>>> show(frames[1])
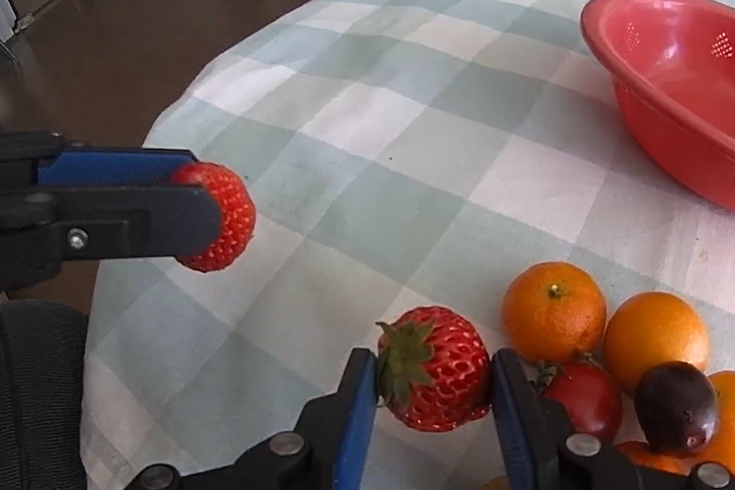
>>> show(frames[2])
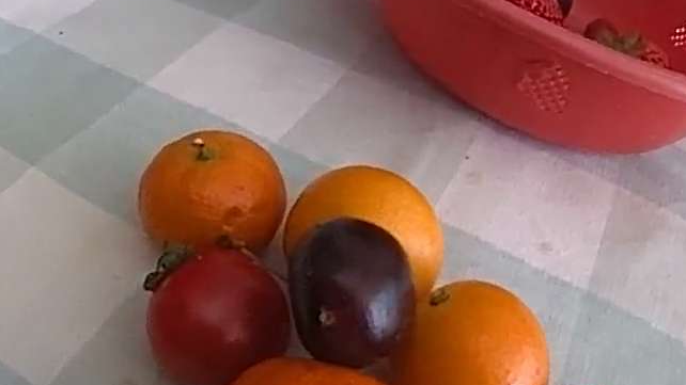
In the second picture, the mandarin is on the left.
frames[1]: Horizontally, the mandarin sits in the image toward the right.
